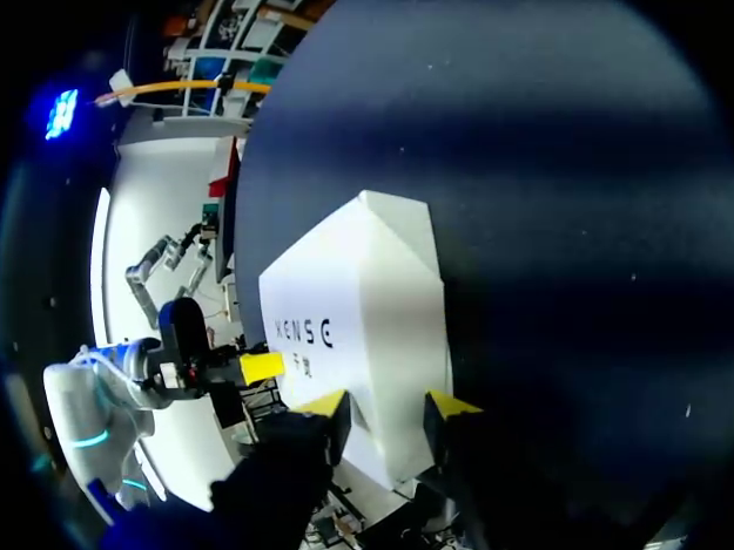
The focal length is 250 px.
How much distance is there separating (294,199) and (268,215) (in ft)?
0.399

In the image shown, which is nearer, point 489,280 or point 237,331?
point 489,280

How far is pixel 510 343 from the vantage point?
90 millimetres

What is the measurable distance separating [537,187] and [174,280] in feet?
10.885

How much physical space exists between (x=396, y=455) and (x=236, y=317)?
292.7cm

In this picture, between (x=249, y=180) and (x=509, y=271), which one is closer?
(x=509, y=271)

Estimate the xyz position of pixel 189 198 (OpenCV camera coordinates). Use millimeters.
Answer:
(-2348, -1056, 2521)

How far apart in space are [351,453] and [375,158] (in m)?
0.188

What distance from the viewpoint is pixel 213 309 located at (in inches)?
101.38

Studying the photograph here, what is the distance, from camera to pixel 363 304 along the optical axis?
9.0 cm

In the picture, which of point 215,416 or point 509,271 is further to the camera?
point 215,416

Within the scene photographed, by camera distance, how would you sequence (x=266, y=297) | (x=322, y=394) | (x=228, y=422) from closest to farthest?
(x=322, y=394), (x=266, y=297), (x=228, y=422)

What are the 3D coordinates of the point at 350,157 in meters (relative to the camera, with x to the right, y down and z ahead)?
(-0.014, -0.093, 0.180)

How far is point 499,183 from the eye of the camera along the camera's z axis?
9.1cm

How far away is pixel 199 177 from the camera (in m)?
2.594

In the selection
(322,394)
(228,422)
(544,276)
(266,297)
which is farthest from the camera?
(228,422)

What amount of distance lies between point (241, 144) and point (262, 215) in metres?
3.404

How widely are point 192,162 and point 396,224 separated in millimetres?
3789

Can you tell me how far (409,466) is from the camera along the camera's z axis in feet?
0.293

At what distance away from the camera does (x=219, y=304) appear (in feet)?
8.592

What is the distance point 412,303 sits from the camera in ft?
0.355

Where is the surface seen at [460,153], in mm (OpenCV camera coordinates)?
(45, -62, 105)

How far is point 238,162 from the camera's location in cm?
120.1
